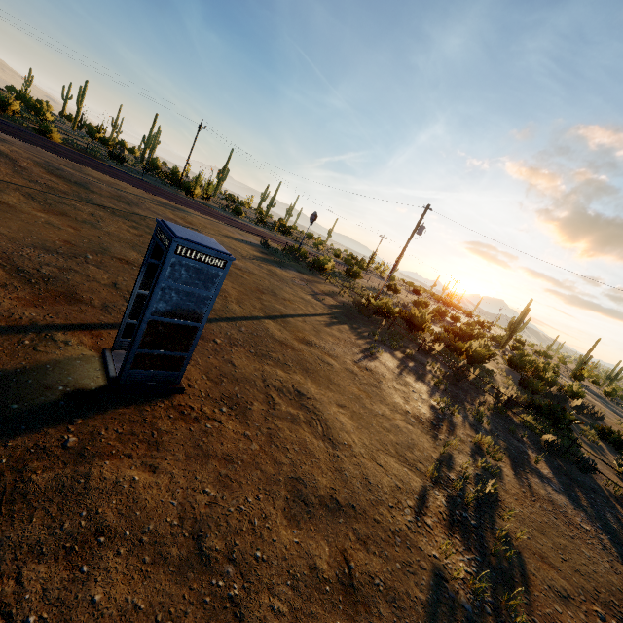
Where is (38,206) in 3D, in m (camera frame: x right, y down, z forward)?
(-9.88, -3.78, 11.27)

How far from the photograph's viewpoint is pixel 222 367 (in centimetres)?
716

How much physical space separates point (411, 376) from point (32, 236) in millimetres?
14070

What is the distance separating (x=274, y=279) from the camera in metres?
18.0

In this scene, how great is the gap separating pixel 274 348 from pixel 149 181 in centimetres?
3219

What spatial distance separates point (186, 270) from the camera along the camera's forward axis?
4766 millimetres

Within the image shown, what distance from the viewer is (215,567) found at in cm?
343

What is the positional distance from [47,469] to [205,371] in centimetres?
334

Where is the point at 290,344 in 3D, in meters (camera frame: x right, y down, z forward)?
(-0.70, 1.09, 10.37)

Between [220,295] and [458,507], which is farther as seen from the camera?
[220,295]

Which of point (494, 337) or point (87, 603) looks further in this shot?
point (494, 337)

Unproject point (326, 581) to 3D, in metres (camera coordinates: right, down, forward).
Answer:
(0.19, 3.33, 3.84)

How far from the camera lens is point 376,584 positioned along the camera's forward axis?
4102mm

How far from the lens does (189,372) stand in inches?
252

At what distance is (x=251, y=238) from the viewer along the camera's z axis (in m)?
29.5

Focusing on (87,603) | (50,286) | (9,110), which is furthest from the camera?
(9,110)

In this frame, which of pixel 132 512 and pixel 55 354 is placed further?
pixel 55 354

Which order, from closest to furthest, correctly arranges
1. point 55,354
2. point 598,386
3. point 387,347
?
point 55,354 → point 387,347 → point 598,386

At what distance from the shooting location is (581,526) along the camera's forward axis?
8.25 m

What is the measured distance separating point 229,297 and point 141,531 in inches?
351

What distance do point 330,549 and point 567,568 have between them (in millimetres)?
5692

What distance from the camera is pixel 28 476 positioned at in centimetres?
335

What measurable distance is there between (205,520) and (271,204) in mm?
57477
